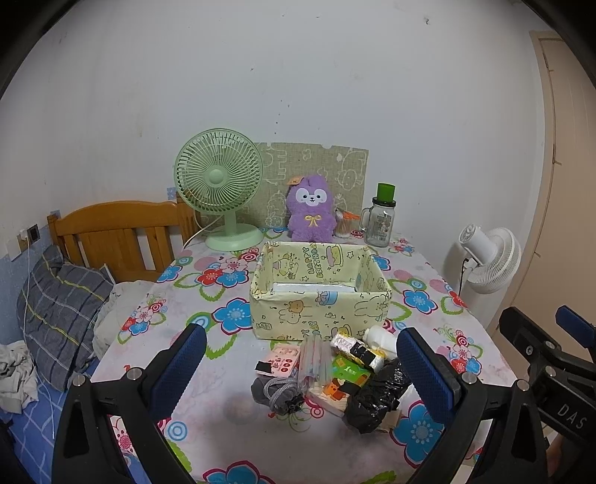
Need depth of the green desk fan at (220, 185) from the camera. 488 mm.
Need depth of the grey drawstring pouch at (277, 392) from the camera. 228 mm.
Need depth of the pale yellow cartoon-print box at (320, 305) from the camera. 307 mm.
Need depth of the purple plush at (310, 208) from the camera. 645 mm.
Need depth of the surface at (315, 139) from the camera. 657 mm.
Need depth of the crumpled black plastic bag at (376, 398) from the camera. 211 mm.
